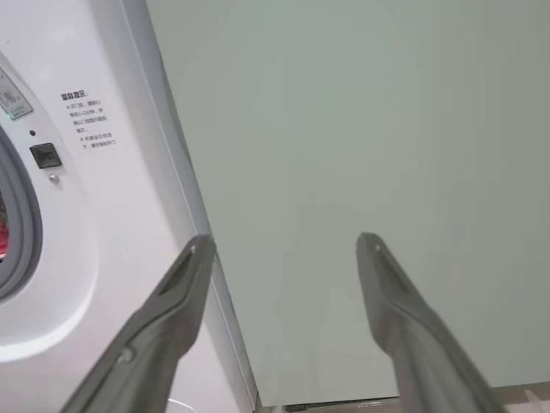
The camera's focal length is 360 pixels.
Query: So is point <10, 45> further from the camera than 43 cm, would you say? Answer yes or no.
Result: no
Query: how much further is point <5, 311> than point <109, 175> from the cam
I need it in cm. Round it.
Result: 12
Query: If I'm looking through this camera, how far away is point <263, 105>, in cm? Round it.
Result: 31
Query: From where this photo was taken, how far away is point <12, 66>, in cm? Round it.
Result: 29
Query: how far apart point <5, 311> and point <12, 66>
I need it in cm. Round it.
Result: 32
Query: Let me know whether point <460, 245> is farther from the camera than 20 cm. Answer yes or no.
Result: yes
